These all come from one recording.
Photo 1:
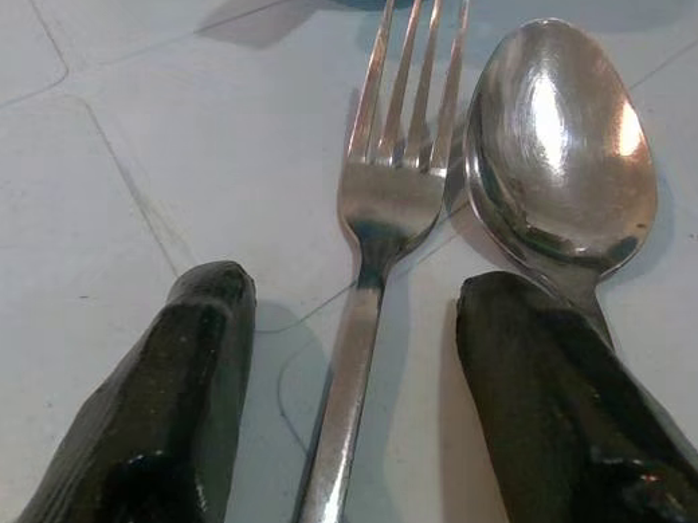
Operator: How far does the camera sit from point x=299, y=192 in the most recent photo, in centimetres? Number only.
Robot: 12.4
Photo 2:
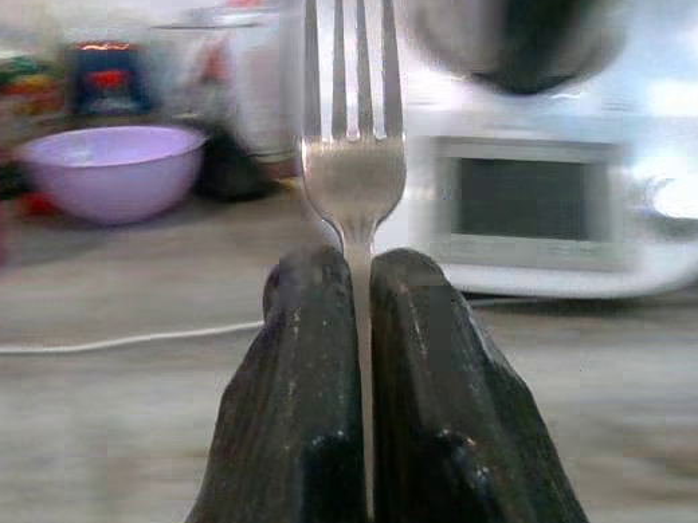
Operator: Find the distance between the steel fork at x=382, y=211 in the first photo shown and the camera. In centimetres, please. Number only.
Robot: 11.7
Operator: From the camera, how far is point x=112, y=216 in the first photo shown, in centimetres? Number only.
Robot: 11.9
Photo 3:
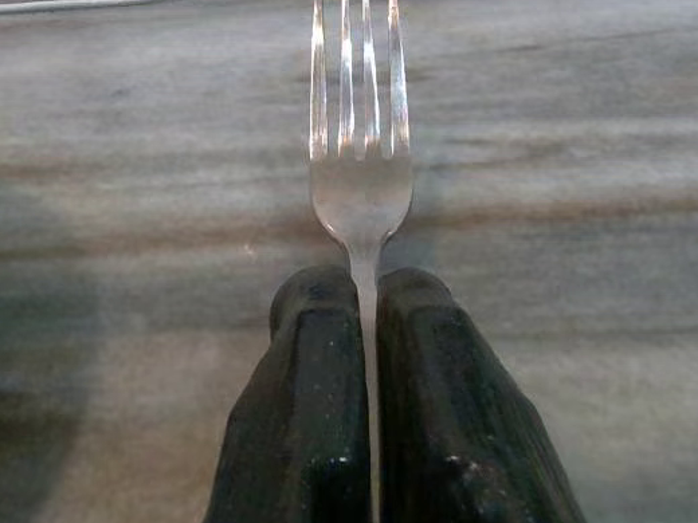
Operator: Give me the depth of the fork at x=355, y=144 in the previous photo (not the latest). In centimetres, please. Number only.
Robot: 11.7
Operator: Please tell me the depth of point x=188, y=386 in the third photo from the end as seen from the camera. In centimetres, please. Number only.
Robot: 6.5
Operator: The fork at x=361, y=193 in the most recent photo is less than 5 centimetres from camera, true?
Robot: no
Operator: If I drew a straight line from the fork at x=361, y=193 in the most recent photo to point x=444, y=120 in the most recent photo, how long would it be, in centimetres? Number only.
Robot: 3.3
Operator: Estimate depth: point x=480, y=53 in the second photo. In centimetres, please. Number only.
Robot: 34.8
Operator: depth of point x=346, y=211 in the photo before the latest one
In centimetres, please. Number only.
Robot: 10.9
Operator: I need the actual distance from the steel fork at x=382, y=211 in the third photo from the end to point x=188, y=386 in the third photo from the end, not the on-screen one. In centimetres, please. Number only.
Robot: 6.3
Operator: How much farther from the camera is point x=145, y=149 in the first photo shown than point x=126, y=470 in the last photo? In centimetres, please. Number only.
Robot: 4.6
